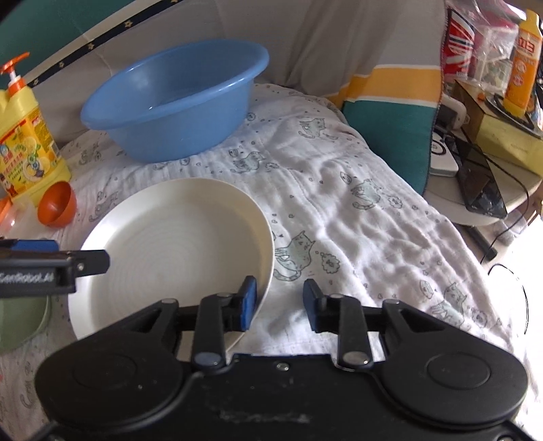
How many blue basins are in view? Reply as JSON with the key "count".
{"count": 1}
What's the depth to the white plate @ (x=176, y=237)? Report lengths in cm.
approximately 19.0 cm
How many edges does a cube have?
A cube has 12 edges.
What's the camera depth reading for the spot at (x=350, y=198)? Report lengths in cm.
approximately 22.6 cm
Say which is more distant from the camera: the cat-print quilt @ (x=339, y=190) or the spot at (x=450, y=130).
the spot at (x=450, y=130)
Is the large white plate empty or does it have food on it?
The large white plate is empty.
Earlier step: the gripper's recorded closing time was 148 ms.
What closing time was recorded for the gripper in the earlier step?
The recorded closing time was 148 ms.
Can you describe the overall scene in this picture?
A robot gripper with black parts reaches over a surface covered in pale cloth with cat drawings on it. Several household items are spread around, including dishes and a pump bottle. More clutter, including a phone and a cable, sits off to the right.
